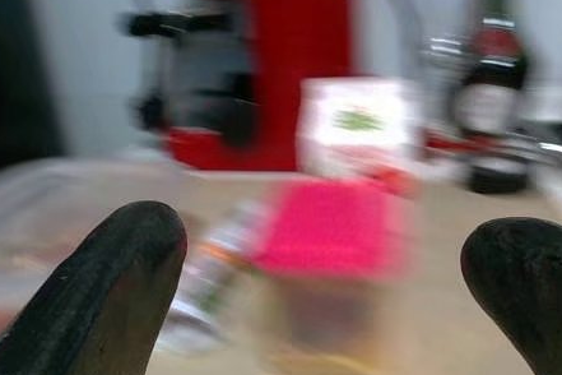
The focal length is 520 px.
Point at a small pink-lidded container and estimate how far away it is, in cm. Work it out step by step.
Location: (324, 251)
Opposite edges: (267, 275), (383, 281)
Size in pixels = √((383 - 267)² + (281 - 275)²) = 116 px
Real size ≈ 4.7 cm
Distance from the camera = focal length × real size / size in pixels = 520 × 4.7 / 116 = 21.1 cm
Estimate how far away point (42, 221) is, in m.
0.30
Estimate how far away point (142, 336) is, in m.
0.08
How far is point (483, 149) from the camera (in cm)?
51.5
